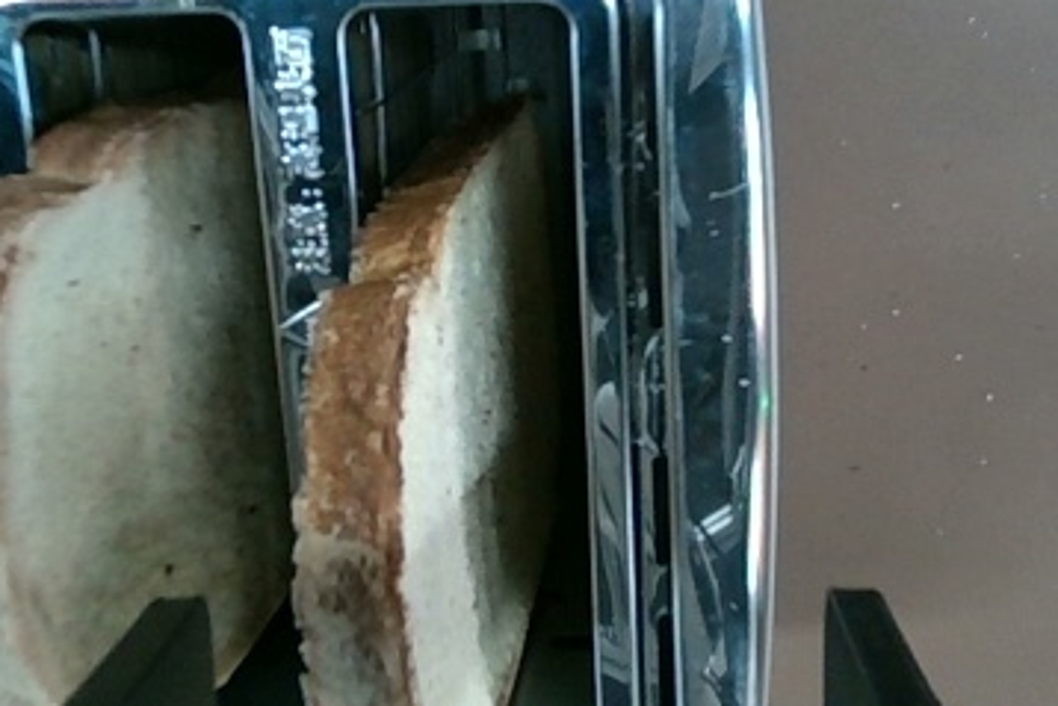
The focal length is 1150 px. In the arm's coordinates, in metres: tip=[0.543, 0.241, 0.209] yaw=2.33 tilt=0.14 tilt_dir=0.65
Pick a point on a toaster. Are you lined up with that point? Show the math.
Toaster: at (675, 243)
Where the gripper would land: (543, 461)
Offset right in the picture ~ 0.023 m
Offset up in the picture ~ 0.048 m
Picture right, in the arm's axes = (cos(yaw), sin(yaw)) = (cos(2.33), sin(2.33)) = (-0.688, 0.725)
Picture up, in the arm's axes = (-sin(yaw), cos(yaw)) = (-0.725, -0.688)
Move = offset right * picture right + offset up * picture up = 0.023 * (-0.688, 0.725) + 0.048 * (-0.725, -0.688) = (-0.051, -0.016) m
Goal = tip + move = (0.543, 0.241) + (-0.051, -0.016) = (0.492, 0.225) m
Distance to move = sqrt((-0.051)**2 + (-0.016)**2) = 0.053 m
Lined up (within 0.02 m)? 0.053 >= 0.02, so no
